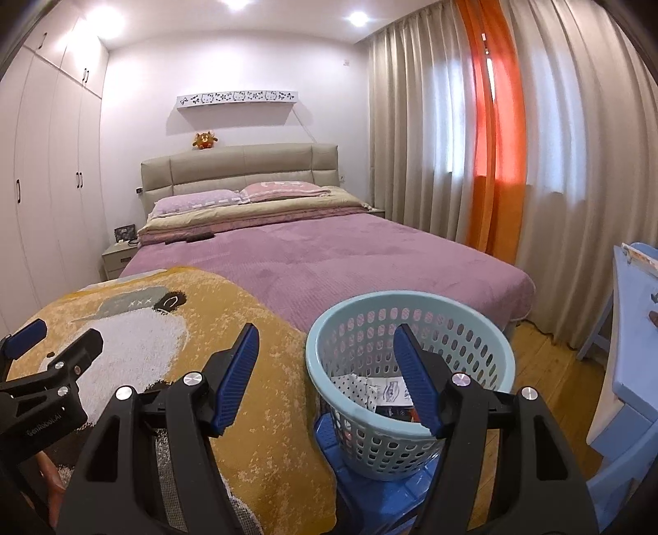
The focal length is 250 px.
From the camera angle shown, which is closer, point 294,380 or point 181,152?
point 294,380

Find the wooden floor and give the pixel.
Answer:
(547, 371)

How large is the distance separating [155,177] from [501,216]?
2.78 meters

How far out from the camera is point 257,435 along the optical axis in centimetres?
16.0

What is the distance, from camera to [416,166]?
2.08 m

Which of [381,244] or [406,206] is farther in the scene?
[406,206]

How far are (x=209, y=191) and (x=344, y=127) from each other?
5.462ft

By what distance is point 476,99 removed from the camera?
53.49 inches

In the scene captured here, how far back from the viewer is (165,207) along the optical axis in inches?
59.21

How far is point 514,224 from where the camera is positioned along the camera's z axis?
54.44 inches

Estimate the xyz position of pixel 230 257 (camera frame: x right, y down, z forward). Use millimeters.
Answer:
(-444, -46, 1091)

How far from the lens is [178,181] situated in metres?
1.84

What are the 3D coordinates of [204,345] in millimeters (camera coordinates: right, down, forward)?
(-139, 87, 250)

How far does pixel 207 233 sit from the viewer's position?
149.5cm

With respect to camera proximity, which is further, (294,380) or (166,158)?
(166,158)

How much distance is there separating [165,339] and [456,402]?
0.31 metres

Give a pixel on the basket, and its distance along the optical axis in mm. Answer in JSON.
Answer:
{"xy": [354, 412], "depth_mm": 204}

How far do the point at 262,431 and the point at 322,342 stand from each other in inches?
6.39

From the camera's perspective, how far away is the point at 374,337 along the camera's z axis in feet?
1.39
